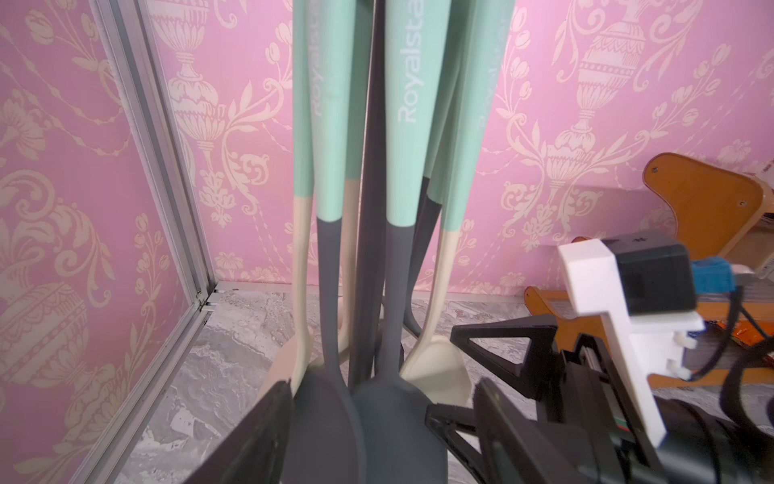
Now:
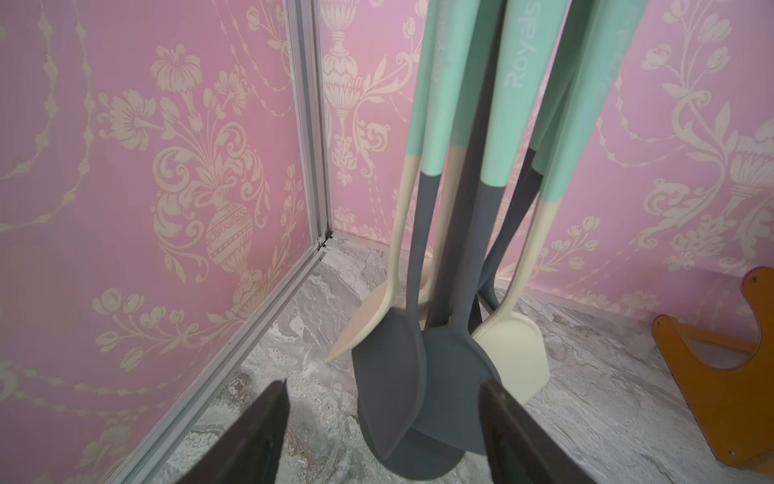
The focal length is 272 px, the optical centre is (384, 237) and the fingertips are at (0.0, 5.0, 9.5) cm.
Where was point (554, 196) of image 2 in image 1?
[454, 225]
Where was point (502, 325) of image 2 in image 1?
[426, 352]
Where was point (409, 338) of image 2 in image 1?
[336, 401]
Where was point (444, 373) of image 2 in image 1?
[378, 424]
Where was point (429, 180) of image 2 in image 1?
[328, 226]
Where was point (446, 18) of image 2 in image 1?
[319, 44]
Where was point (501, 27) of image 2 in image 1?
[383, 57]
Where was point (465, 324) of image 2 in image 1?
[395, 367]
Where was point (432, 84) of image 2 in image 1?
[314, 117]
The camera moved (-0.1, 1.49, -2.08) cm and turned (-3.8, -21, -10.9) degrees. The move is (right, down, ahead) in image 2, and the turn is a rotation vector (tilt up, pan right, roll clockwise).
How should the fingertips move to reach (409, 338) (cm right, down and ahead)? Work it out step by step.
Same point in image 1: (336, 401)
Lens distortion: small
Without the rotation = (336, 401) rotated by (3.8, 21, 10.9) degrees = (409, 373)
Parallax in y = 373 - 338 = 35 px
Pixels from centre = 373 - 237 = 136 px
Depth = (focal length × move down - pixels from centre × move ahead) / parallax = (272 × 1.49 - 136 × (-2.08)) / 35 = (405.28 - (-282.88)) / 35 = 688.16 / 35 = 19.7 cm
Right of the camera ≈ 1.8 cm
Down from the camera ≈ 6.8 cm
Offset = (right, down, depth) - fingertips = (1.8, 6.8, 19.7) - (0.0, 5.0, 9.5) = (1.8, 1.8, 10.2) cm
Between the fingers? no
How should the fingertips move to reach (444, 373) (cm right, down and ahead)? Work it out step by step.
Same point in image 1: (378, 424)
Lens distortion: small
Without the rotation = (378, 424) rotated by (3.8, 21, 10.9) degrees = (444, 410)
Parallax in y = 410 - 373 = 37 px
Pixels from centre = 410 - 237 = 173 px
Depth = (focal length × move down - pixels from centre × move ahead) / parallax = (272 × 1.49 - 173 × (-2.08)) / 37 = (405.28 - (-359.84)) / 37 = 765.12 / 37 = 20.7 cm
Right of the camera ≈ 4.6 cm
Down from the camera ≈ 9.7 cm
Offset = (right, down, depth) - fingertips = (4.6, 9.7, 20.7) - (0.0, 5.0, 9.5) = (4.6, 4.7, 11.2) cm
Between the fingers? no
